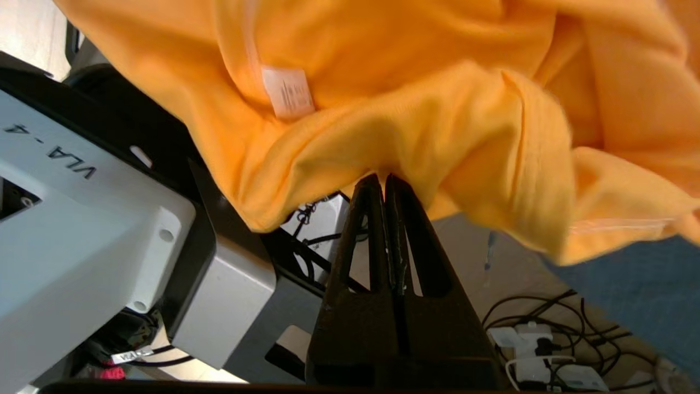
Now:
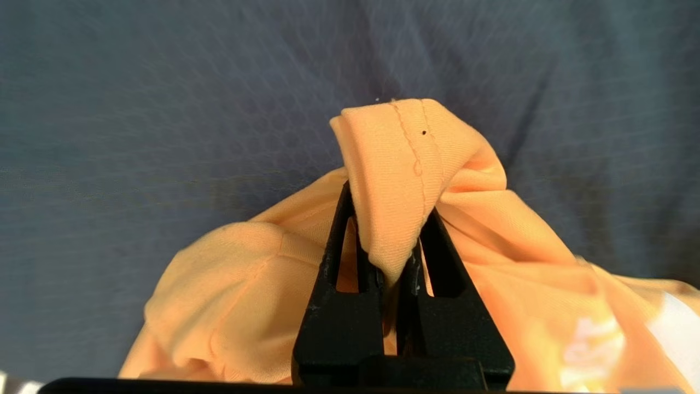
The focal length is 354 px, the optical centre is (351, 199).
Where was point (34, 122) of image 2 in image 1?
out of view
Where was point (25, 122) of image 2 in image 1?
out of view
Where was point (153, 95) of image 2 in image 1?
out of view
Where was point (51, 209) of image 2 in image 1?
out of view
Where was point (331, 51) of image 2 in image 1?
out of view
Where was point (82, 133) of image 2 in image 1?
out of view
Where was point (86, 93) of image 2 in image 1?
out of view
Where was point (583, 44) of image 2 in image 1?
out of view
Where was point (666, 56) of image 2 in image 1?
out of view
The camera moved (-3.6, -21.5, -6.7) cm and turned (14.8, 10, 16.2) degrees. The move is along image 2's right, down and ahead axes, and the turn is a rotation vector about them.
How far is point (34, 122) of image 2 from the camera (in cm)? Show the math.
Same point in image 1: out of view, so can't triangulate
Depth ≈ 14.3 cm
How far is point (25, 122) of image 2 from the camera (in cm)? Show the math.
Same point in image 1: out of view, so can't triangulate
Depth ≈ 14.3 cm
